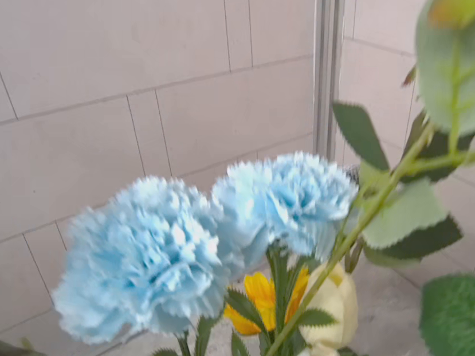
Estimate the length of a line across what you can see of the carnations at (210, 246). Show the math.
True size ≈ 10.5 cm
Edges: (64, 270), (336, 227)
Size in pixels = √((336 − 64)² + (270 − 227)²) = 275 px
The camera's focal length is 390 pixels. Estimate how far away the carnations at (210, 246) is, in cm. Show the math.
Depth = focal length × true size ÷ size in pixels = 390 × 10.5 ÷ 275 = 14.9 cm
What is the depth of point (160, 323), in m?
0.132
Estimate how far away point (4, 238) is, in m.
0.472
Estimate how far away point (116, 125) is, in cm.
49.8
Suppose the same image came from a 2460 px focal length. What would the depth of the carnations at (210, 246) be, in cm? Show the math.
Depth = focal length × true size ÷ size in pixels = 2460 × 10.5 ÷ 275 = 93.9 cm
